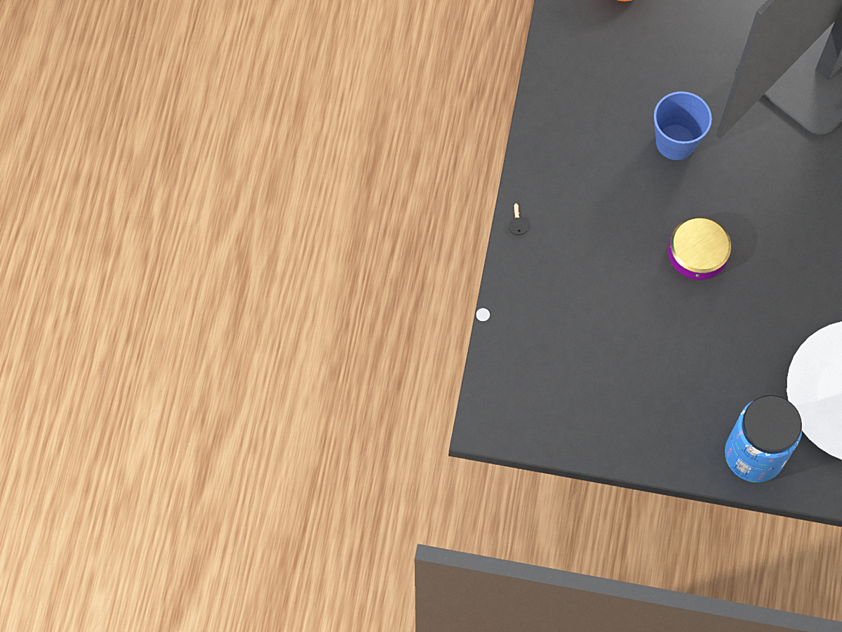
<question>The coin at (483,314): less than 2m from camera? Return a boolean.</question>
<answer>False</answer>
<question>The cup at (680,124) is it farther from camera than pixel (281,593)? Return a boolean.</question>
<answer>False</answer>
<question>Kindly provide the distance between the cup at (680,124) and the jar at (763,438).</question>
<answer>0.54m.</answer>
